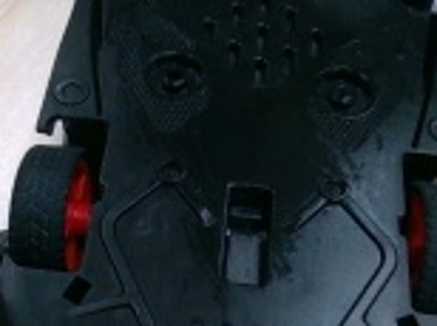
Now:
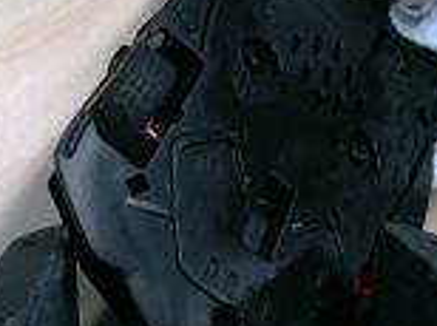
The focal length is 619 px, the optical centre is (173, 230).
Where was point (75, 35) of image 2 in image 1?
out of view
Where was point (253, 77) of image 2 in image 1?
moved
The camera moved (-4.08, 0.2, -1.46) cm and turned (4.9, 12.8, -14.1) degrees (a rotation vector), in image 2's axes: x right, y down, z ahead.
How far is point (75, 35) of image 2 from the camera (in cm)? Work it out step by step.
Same point in image 1: out of view, so can't triangulate
Depth by eye ≈ 16.2 cm
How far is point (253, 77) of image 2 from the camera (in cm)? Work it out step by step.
Same point in image 1: it moved, so can't triangulate
Depth by eye ≈ 9.8 cm
